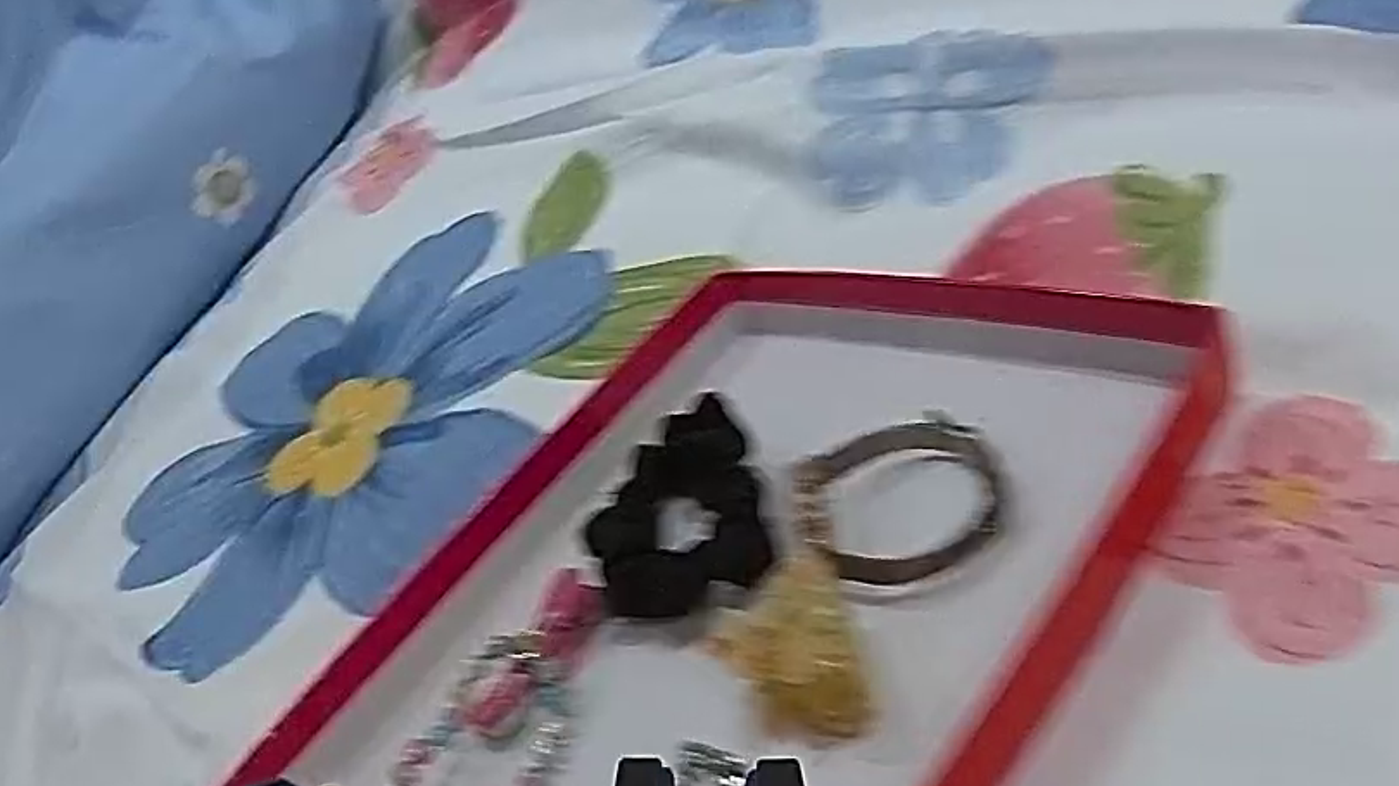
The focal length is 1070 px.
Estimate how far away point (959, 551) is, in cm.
27.4
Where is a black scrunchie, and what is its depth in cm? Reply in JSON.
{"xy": [650, 581], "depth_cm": 31.1}
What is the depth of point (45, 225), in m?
0.602
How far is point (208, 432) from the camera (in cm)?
54.7
